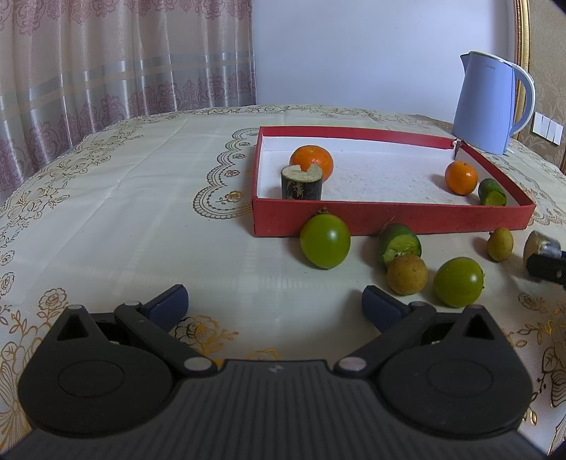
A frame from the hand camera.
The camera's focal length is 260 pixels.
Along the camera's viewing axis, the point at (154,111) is 83.5 cm out.
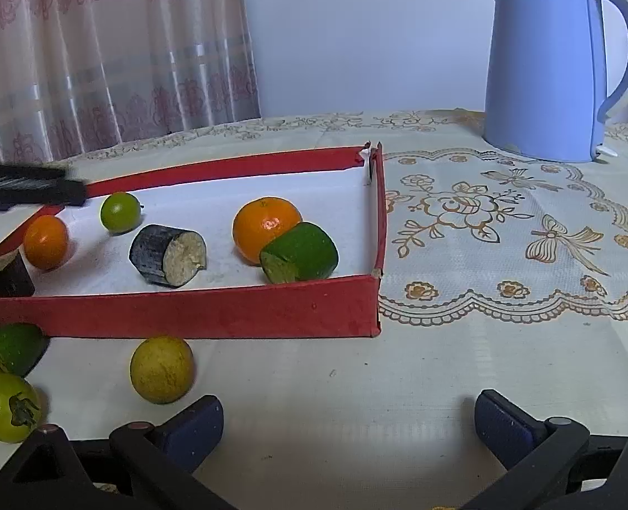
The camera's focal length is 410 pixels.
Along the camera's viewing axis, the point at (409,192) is 33.1 cm out.
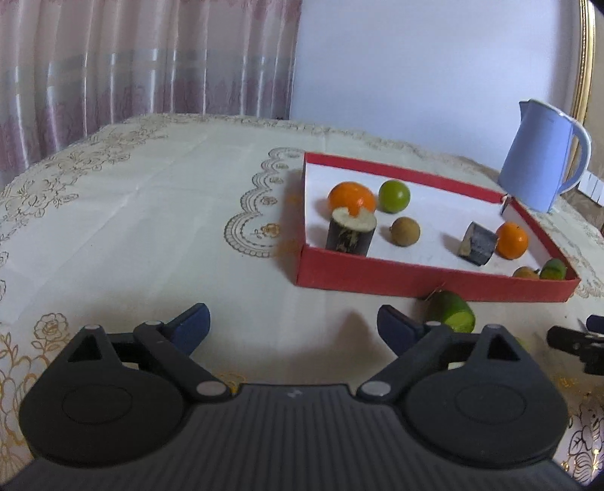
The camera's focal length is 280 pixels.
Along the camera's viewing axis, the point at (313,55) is 105.7 cm out.
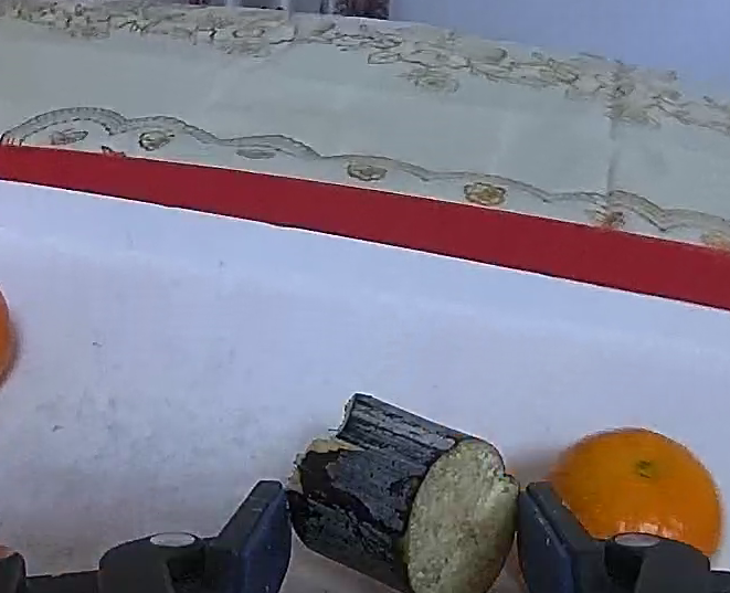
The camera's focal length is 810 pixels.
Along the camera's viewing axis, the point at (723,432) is 21.8 cm out.
